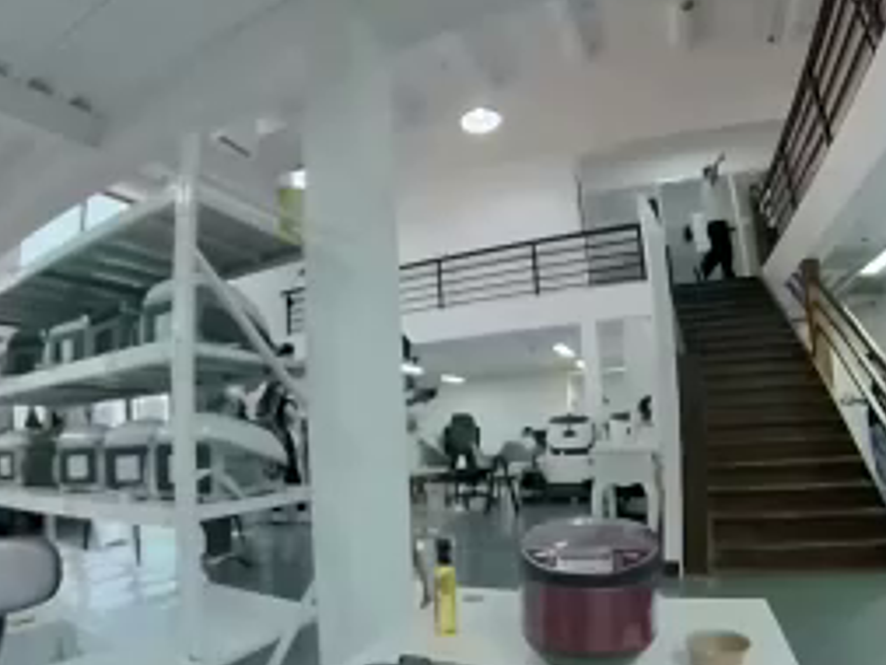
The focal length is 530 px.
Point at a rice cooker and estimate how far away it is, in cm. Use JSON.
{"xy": [590, 596], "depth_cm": 78.0}
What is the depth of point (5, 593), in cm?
12.6
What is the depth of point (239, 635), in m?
1.489
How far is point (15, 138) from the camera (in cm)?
242.6
